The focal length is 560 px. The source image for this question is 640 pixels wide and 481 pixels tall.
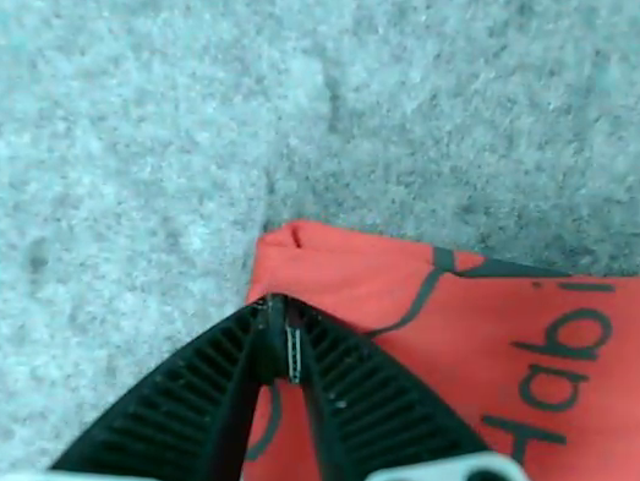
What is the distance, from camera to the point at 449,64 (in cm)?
11.2

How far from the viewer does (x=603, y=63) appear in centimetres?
11.4

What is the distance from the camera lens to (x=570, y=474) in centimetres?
13.0

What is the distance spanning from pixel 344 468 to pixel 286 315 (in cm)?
4.2

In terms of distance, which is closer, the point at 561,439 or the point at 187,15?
the point at 187,15

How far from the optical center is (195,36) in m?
0.106

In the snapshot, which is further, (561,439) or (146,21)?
(561,439)

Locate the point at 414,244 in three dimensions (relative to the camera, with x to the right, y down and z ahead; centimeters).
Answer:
(2.0, 0.1, 12.1)

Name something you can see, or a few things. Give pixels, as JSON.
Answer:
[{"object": "red folded cloth shirt", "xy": [443, 386]}]

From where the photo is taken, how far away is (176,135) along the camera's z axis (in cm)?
11.1

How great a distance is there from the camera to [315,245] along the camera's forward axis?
0.120 metres

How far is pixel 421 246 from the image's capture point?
0.397ft

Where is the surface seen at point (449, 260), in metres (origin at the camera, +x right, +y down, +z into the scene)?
(0.028, 0.004, 0.122)

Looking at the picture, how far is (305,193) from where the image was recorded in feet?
0.386

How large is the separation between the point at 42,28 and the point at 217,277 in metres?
0.060

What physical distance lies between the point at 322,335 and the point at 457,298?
0.103ft
